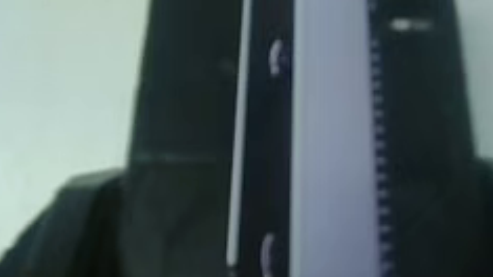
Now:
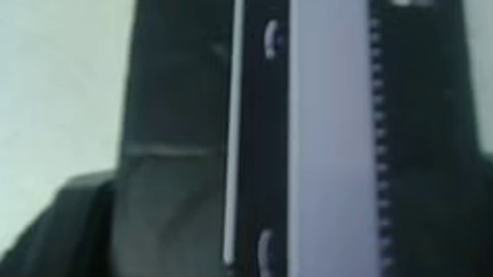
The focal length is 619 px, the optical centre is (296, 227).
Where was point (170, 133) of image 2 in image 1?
moved
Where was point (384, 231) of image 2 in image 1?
moved
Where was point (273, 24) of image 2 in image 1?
moved
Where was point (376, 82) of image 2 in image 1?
moved
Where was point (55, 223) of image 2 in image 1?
on the gripper
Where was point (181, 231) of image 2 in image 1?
moved
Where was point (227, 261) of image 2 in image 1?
moved
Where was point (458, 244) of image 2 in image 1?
moved
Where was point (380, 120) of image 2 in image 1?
moved
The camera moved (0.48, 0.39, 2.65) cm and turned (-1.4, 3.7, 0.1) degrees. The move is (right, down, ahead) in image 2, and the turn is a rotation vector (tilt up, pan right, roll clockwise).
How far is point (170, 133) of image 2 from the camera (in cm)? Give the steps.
Match in image 1: it moved, so can't triangulate
Estimated depth: about 9.7 cm
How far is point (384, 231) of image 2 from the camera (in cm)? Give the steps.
Match in image 1: it moved, so can't triangulate
Estimated depth: about 9.2 cm
